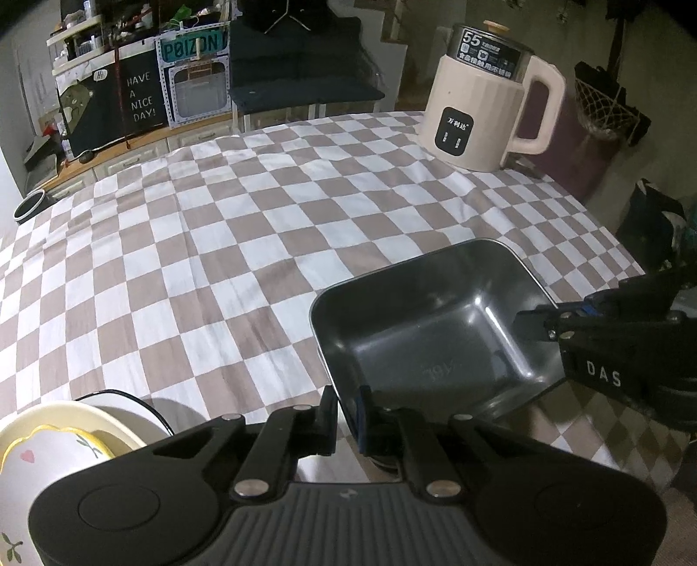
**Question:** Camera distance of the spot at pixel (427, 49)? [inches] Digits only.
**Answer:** 78.9

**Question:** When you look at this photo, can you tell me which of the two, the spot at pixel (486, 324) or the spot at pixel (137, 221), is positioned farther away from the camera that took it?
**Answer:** spot at pixel (137, 221)

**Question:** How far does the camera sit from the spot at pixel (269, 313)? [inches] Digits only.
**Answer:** 10.0

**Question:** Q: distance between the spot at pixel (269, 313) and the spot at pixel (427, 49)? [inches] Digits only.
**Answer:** 116.7

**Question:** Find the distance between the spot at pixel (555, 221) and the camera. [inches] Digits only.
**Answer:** 15.1

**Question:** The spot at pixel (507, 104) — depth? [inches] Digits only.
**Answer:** 12.9

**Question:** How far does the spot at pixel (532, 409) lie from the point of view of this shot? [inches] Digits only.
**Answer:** 9.0

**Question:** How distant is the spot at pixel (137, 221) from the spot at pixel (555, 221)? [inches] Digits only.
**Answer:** 21.3

